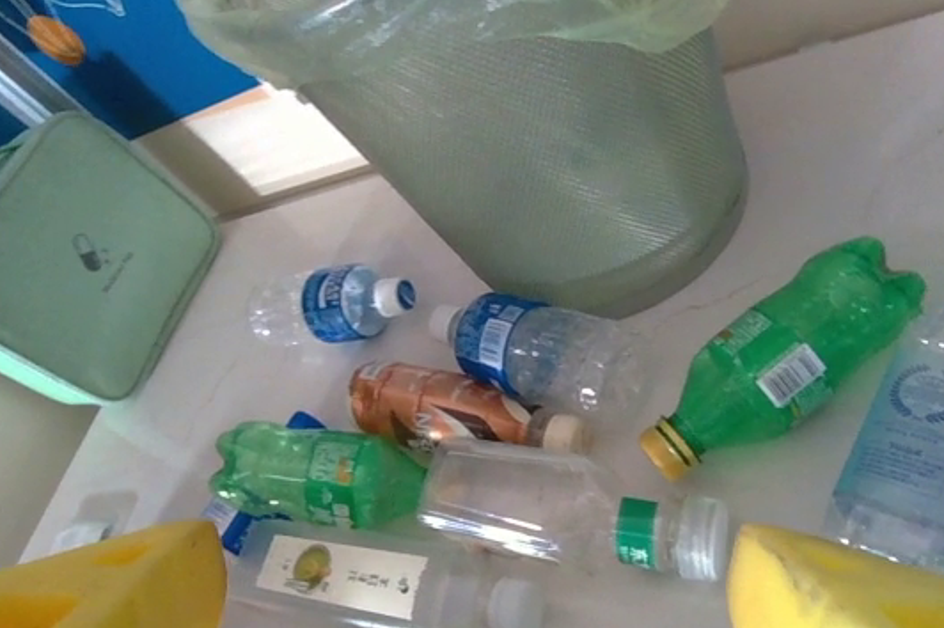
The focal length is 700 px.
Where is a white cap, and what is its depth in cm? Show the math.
Position in the image: (515, 611)
Edges: (488, 604), (542, 615)
Size in the image = sqrt((542 - 488)^2 + (615 - 604)^2) = 55 px
Actual size: about 2.9 cm
Depth = focal length * actual size / size in the image = 700 * 2.9 / 55 = 36.9 cm
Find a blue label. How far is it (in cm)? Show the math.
Position in the image: (488, 321)
Edges: (481, 381), (507, 296)
Size in the image = sqrt((507 - 481)^2 + (381 - 296)^2) = 89 px
Actual size: about 5.8 cm
Depth = focal length * actual size / size in the image = 700 * 5.8 / 89 = 45.6 cm
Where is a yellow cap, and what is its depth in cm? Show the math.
Position in the image: (660, 442)
Edges: (649, 427), (685, 471)
Size in the image = sqrt((685 - 649)^2 + (471 - 427)^2) = 57 px
Actual size: about 2.9 cm
Depth = focal length * actual size / size in the image = 700 * 2.9 / 57 = 35.6 cm
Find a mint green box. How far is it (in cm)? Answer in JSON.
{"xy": [57, 268], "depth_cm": 68.1}
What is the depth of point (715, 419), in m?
0.36
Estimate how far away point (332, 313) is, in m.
0.56
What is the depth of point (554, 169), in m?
0.37
